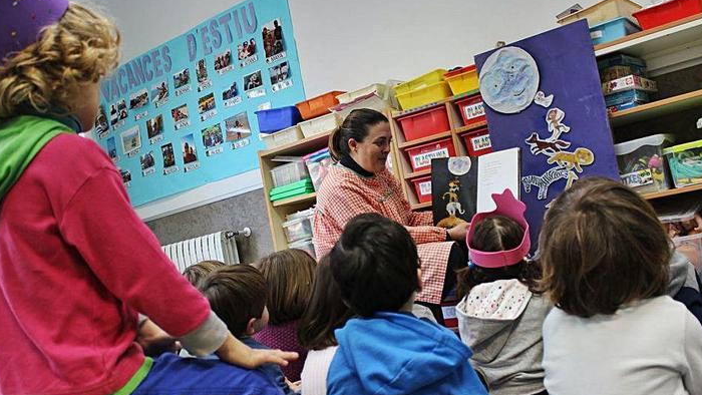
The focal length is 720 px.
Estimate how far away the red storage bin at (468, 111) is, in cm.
356.8
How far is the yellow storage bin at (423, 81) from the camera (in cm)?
371.9
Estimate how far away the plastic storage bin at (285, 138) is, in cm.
434.4
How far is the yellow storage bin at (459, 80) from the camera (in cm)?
356.6
